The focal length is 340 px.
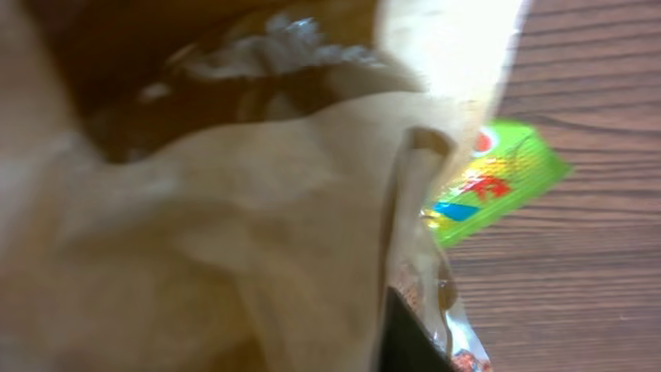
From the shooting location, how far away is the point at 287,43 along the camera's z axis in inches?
5.34

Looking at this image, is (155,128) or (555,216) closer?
(155,128)

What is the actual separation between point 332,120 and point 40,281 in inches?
6.02

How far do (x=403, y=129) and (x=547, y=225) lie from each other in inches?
3.70

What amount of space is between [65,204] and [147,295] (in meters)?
0.054

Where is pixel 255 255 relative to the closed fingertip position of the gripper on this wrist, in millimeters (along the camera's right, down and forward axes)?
(-33, -3, 54)

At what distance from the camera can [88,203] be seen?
146 millimetres

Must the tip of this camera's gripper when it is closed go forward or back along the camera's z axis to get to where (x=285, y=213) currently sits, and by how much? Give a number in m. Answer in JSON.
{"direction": "forward", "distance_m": 0.053}

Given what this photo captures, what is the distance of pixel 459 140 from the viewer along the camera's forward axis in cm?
15.0

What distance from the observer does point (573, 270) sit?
0.590ft

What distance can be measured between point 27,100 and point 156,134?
4.9 cm

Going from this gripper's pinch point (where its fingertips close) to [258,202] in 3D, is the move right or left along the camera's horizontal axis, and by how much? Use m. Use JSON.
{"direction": "left", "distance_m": 0.032}

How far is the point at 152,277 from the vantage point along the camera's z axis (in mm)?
158

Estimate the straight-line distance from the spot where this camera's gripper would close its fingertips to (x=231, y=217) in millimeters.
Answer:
74

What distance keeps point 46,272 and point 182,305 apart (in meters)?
0.062

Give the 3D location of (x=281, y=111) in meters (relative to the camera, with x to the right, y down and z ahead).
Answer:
(-0.022, -0.033, 0.146)

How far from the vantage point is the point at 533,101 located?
0.500 ft

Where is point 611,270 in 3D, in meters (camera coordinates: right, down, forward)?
(0.154, 0.046, 0.182)

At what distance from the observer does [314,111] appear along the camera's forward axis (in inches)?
5.79

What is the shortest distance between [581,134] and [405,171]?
8.9 cm

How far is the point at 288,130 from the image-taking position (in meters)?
0.147

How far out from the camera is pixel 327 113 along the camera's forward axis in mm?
147

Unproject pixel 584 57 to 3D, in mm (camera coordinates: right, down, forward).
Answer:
(113, -58, 149)

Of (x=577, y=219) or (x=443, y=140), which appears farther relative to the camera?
(x=577, y=219)
